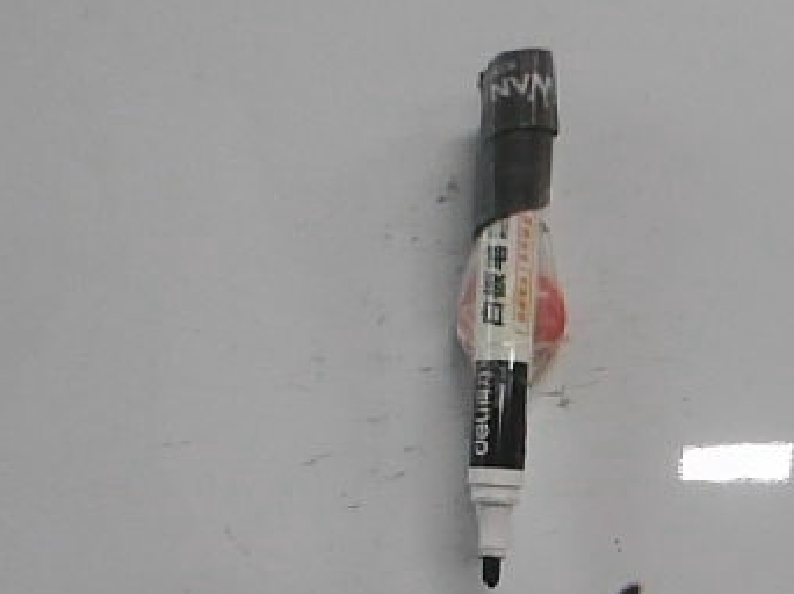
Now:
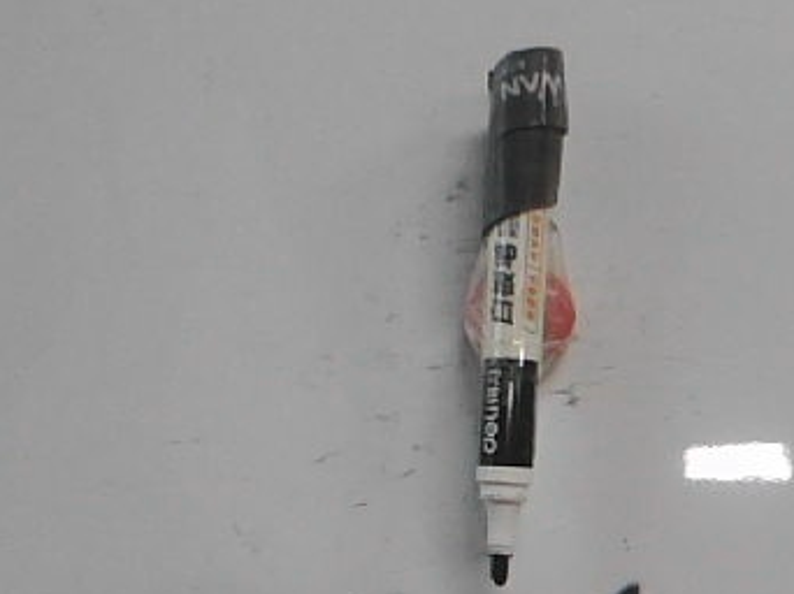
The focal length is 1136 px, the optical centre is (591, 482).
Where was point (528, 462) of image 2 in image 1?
[519, 464]
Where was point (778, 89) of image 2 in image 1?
[771, 88]
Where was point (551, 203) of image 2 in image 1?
[542, 204]
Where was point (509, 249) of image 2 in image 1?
[500, 250]
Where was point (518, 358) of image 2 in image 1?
[509, 360]
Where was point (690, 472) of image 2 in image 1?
[684, 473]
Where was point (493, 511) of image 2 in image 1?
[484, 513]
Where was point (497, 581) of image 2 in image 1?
[489, 583]
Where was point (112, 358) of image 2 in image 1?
[103, 361]
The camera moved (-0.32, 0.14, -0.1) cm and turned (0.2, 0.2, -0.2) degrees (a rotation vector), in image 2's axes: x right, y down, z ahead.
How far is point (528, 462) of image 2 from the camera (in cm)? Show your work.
Same point in image 1: (519, 464)
Lens distortion: small
Corrected for the turn = (519, 464) rotated by (-0.2, -0.2, 0.2) degrees = (515, 468)
Shift in x = 515 - 528 = -13 px
Pixels from centre = 515 - 591 = -76 px
Depth = (focal length · move right - pixels from centre · move ahead) / shift = (1136 · (-0.32) - (-76) · (-0.1)) / (-13) = (-363.52 - 7.6) / (-13) = -371.12 / (-13) = 28.5 cm
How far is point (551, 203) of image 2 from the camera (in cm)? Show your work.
Same point in image 1: (542, 204)
Lens distortion: small
Corrected for the turn = (542, 204) rotated by (-0.2, -0.2, 0.2) degrees = (539, 208)
Shift in x = 539 - 551 = -12 px
Pixels from centre = 539 - 591 = -52 px
Depth = (focal length · move right - pixels from centre · move ahead) / shift = (1136 · (-0.32) - (-52) · (-0.1)) / (-12) = (-363.52 - 5.2) / (-12) = -368.72 / (-12) = 30.7 cm
